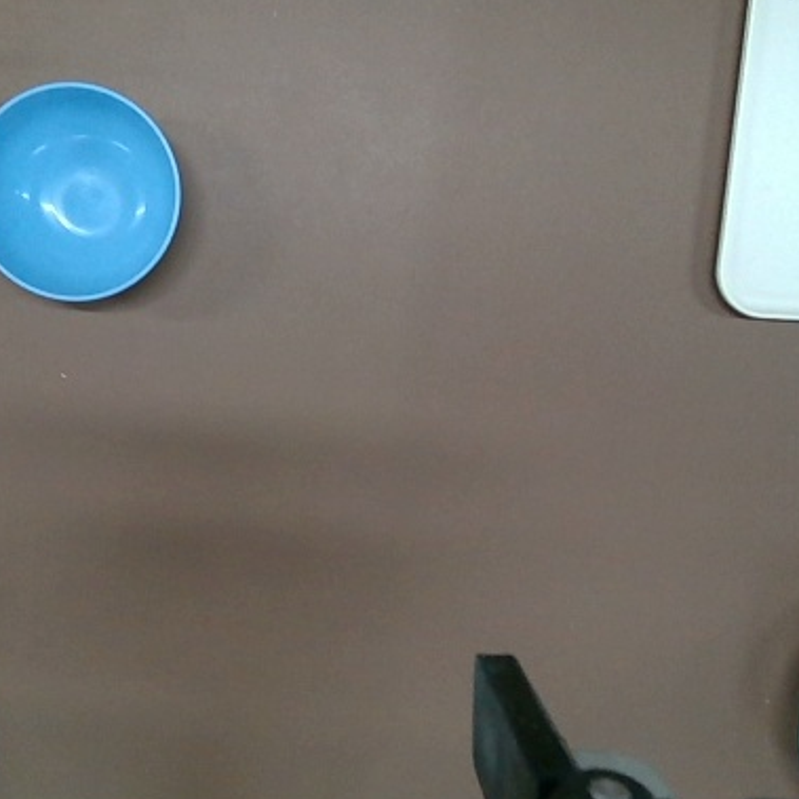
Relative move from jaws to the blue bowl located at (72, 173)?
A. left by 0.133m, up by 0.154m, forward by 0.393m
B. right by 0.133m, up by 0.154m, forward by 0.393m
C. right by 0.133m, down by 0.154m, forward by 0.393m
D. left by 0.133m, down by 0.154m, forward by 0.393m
A
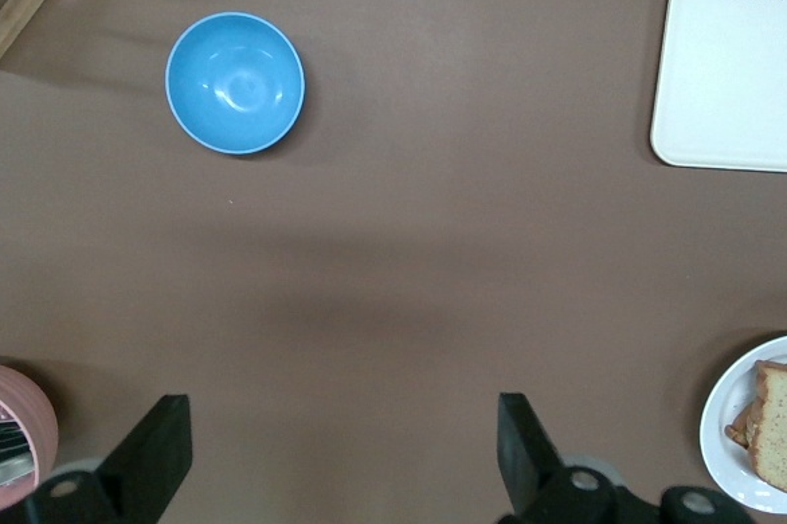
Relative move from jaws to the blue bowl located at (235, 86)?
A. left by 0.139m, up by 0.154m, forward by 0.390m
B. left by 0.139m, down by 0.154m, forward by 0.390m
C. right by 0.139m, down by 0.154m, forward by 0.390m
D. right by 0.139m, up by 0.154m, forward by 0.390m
A
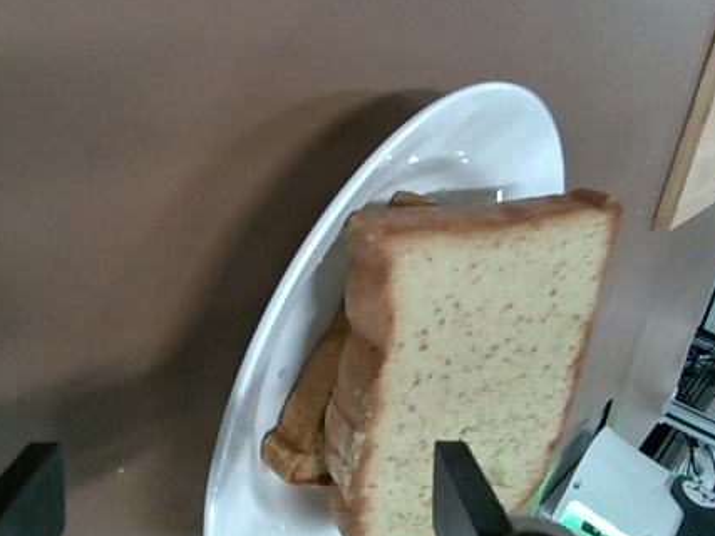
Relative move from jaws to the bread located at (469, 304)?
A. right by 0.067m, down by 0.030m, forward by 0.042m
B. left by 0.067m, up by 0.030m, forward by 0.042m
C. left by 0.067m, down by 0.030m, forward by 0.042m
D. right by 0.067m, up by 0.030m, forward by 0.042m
D
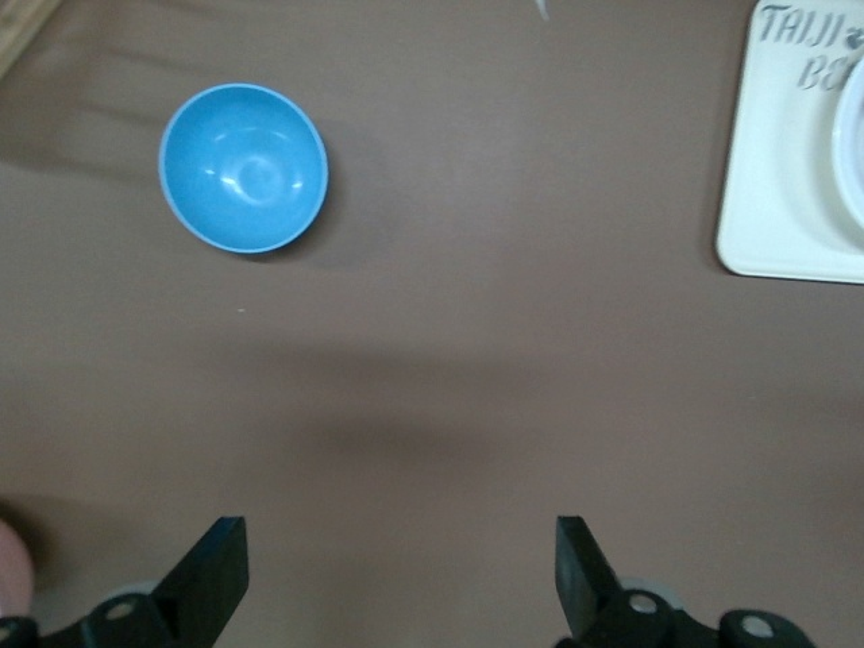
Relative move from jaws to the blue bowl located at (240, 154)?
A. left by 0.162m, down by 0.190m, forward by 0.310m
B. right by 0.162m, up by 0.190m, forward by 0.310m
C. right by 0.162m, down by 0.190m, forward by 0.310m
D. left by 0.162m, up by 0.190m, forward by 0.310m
D
